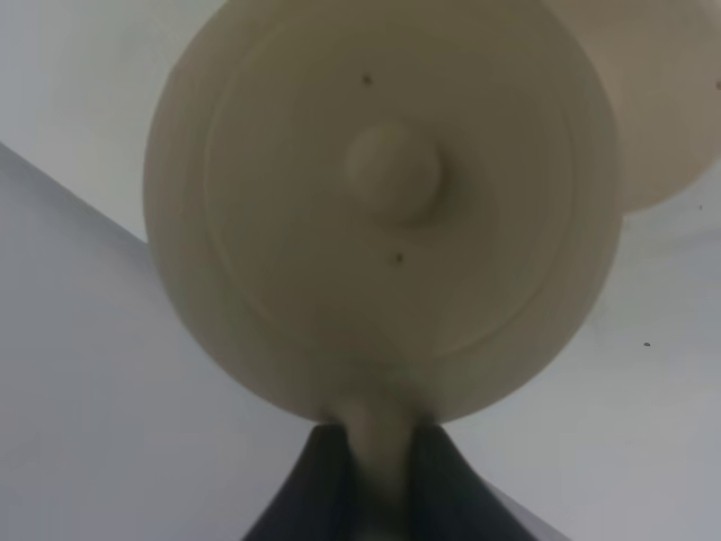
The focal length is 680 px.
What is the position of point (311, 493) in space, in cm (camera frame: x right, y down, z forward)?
(-0.7, 2.9, 9.4)

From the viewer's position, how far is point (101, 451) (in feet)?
1.16

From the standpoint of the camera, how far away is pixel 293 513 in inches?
3.50

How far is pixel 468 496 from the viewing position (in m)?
0.09

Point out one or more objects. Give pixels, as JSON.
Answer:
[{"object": "brown teapot", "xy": [383, 203]}]

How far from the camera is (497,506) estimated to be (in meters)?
0.09

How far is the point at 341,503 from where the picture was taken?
95 mm

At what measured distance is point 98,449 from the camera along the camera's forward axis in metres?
0.35

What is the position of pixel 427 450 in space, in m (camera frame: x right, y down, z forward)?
(0.010, 0.027, 0.106)

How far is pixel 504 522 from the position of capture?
86mm

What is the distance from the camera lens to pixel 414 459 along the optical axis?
106 millimetres
